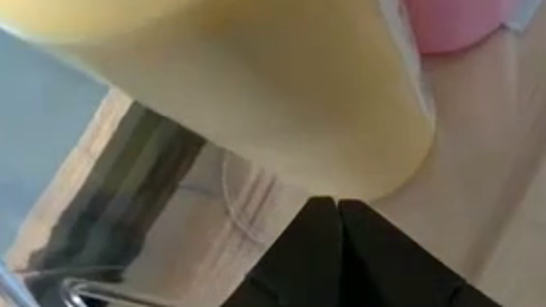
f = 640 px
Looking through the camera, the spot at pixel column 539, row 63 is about 18.1 cm away.
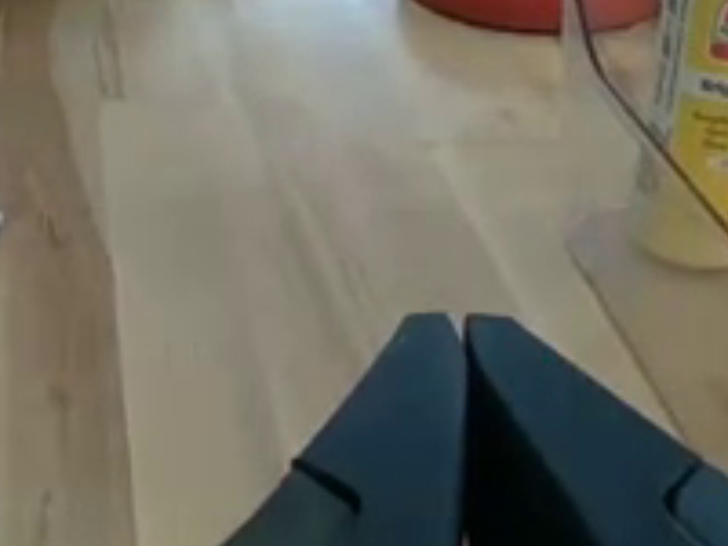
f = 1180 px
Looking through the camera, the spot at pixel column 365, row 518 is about 6.8 cm away.
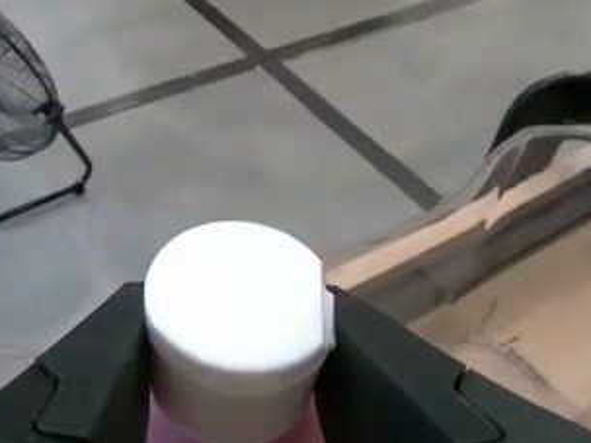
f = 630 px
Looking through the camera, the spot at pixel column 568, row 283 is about 33.7 cm away.
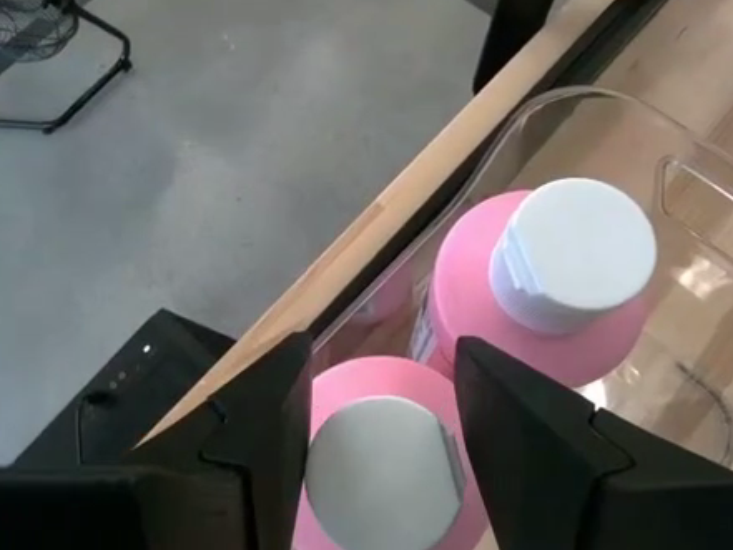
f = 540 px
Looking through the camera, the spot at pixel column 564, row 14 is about 30.4 cm away.
